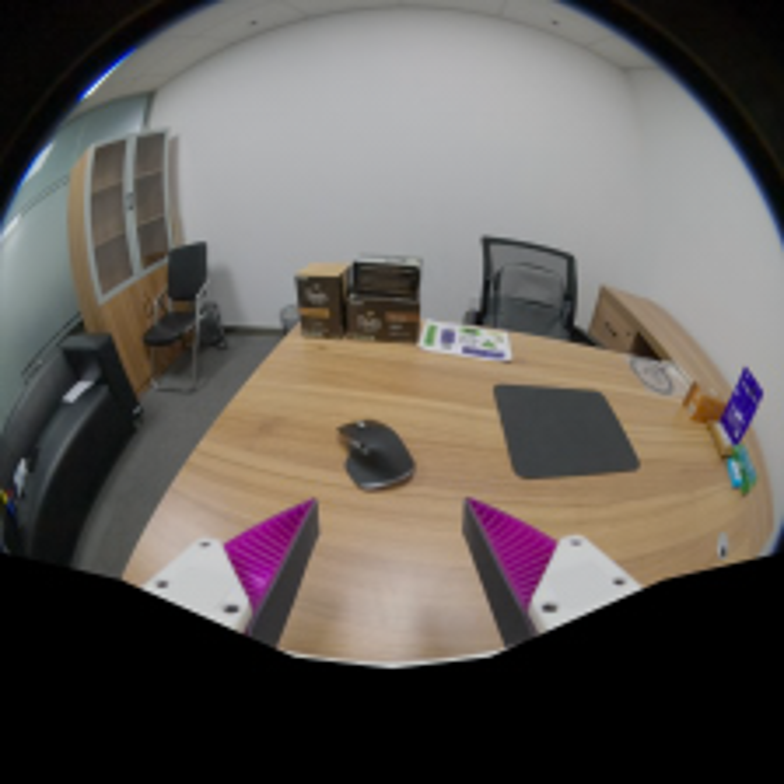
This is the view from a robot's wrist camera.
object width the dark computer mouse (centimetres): 7.4
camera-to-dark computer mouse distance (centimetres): 37.7
